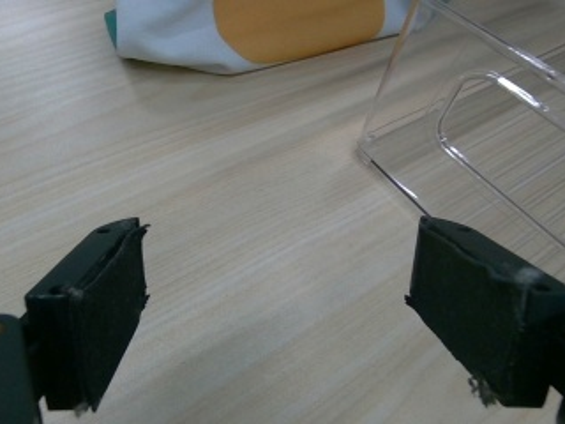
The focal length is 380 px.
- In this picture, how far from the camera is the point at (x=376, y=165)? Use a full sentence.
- The point at (x=376, y=165) is at a depth of 19.9 centimeters.
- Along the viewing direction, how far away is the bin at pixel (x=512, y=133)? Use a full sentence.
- The picture puts the bin at pixel (x=512, y=133) at a depth of 22.9 centimeters.
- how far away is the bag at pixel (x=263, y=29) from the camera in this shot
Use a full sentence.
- The scene depth at the bag at pixel (x=263, y=29) is 21.8 centimeters.
